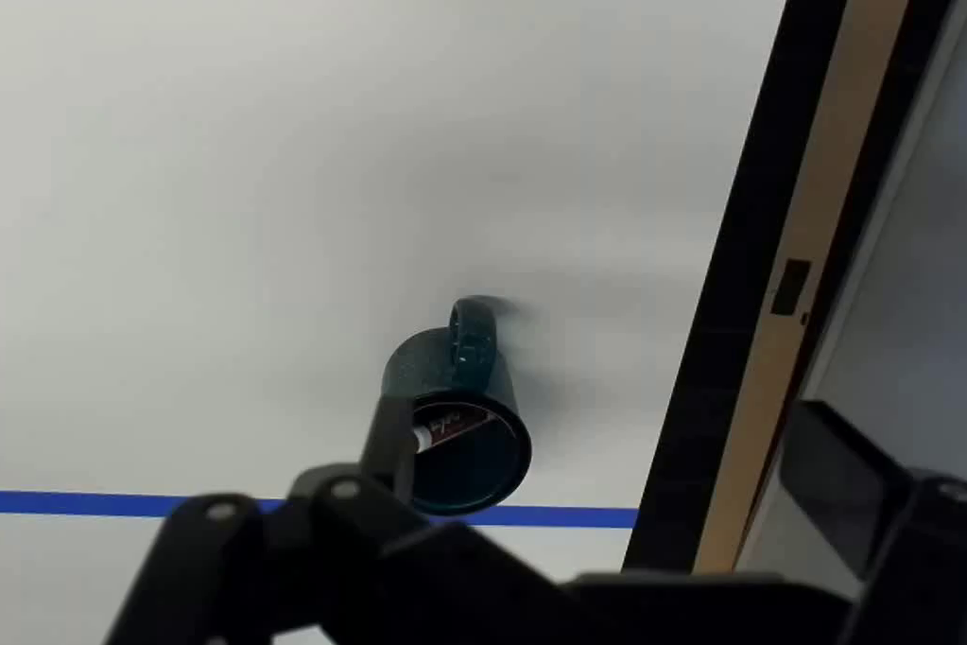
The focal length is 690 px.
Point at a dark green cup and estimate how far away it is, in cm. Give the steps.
Location: (448, 372)
Edge pixels: (433, 329), (481, 509)
Size in pixels = sqrt((481 - 433)^2 + (509 - 329)^2) = 186 px
Real size ≈ 12.8 cm
Distance = focal length * real size / size in pixels = 690 * 12.8 / 186 = 47.5 cm
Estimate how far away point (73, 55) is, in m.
0.398
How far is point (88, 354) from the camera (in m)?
0.499
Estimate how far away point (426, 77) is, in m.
0.415
